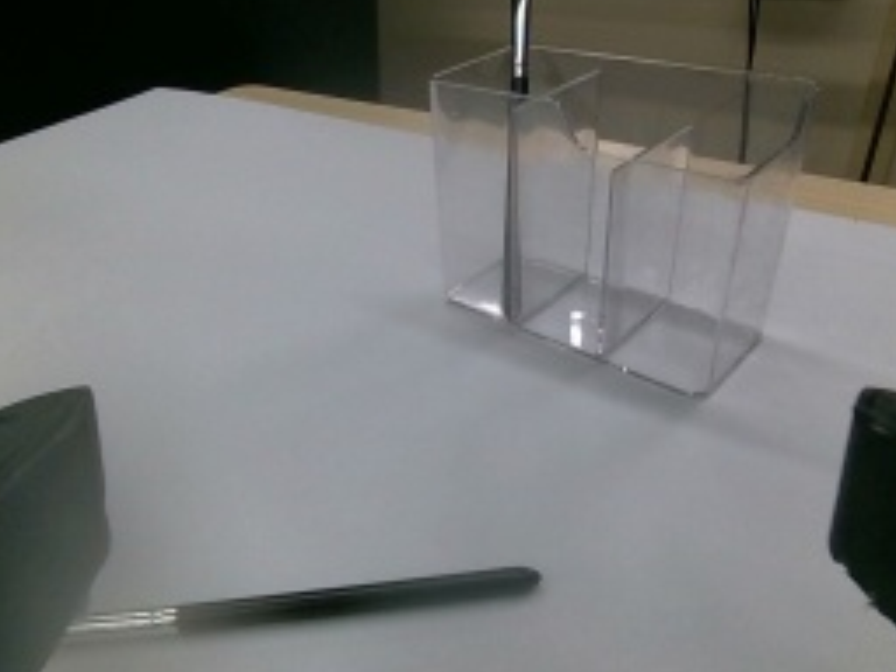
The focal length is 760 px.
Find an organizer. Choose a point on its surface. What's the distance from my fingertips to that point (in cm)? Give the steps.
Where the fingertips would meet: at (457, 406), depth ≈ 11.2 cm
Organizer: at (638, 162), depth ≈ 24.8 cm
Ahead = object depth − fingertip depth = 24.8 − 11.2 = 13.6 cm
Right of the fingertips ≈ 7.0 cm
Down from the fingertips ≈ -7.2 cm
Straight-line distance = √(ahead² + right² + down²) = √(13.6² + 7.0² + (-7.2)²) = 16.9 cm
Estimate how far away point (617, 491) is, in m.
0.244
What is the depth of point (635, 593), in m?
0.211
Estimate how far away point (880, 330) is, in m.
0.301
